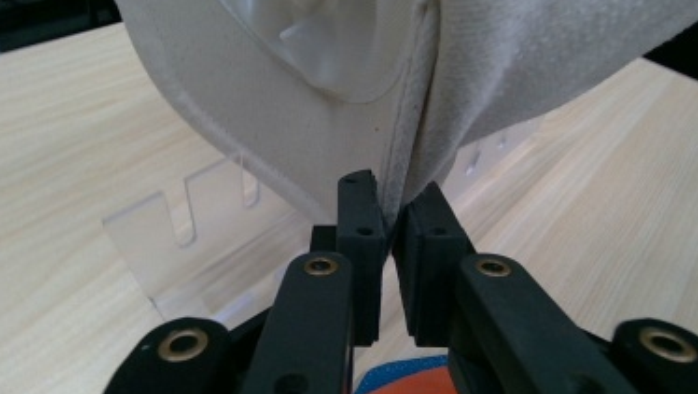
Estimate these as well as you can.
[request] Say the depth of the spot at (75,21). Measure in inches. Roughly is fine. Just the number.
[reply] 59
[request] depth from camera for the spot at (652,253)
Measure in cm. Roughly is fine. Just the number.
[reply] 26
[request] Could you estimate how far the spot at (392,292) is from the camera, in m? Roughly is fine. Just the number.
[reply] 0.22
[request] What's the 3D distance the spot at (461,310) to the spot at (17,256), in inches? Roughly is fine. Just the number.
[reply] 10
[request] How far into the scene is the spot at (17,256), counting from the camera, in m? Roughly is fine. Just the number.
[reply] 0.22
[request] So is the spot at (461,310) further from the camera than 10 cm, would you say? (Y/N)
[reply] N
